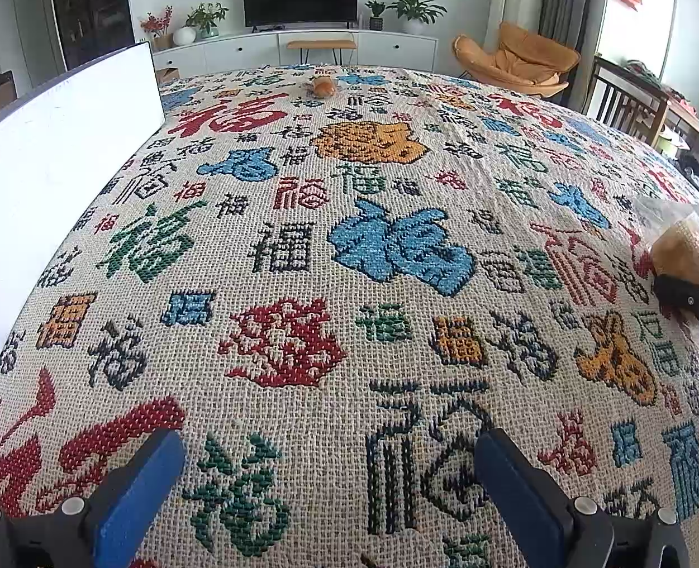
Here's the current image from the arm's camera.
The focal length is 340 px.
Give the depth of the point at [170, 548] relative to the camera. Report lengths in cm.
7.4
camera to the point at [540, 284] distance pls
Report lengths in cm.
16.2
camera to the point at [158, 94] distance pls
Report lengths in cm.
28.2
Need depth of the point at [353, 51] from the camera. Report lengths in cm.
220.8
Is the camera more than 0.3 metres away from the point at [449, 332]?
Nope
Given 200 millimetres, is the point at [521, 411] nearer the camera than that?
Yep
